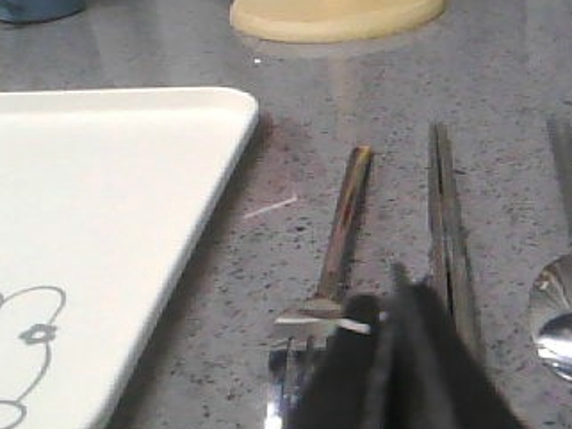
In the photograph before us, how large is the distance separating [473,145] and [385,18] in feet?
0.616

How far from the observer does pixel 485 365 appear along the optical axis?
260mm

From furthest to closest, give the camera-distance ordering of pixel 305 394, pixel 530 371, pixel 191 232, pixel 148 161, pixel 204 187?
1. pixel 148 161
2. pixel 204 187
3. pixel 191 232
4. pixel 530 371
5. pixel 305 394

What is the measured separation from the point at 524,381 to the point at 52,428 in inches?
5.18

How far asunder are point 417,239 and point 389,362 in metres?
0.234

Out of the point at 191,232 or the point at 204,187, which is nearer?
the point at 191,232

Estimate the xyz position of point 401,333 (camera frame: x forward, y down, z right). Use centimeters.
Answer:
(10.0, 1.3, 1.3)

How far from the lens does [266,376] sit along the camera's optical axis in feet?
0.880

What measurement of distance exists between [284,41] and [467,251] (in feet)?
0.913

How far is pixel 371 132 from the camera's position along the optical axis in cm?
41.3

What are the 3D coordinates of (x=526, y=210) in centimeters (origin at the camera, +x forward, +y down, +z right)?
(33.3, -0.1, 9.3)

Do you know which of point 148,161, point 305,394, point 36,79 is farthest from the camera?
point 36,79

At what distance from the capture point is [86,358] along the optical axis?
11.18 inches

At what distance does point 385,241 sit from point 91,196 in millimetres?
132

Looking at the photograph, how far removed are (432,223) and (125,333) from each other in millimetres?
118

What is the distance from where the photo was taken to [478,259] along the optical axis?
1.012 feet

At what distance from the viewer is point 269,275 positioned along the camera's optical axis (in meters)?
0.315

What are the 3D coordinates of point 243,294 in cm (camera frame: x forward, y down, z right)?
(30.7, 2.7, -1.4)

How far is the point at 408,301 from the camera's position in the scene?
0.357 feet

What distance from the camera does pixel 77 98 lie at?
1.518ft

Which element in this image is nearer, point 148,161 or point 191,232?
point 191,232

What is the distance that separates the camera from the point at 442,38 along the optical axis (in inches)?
20.86
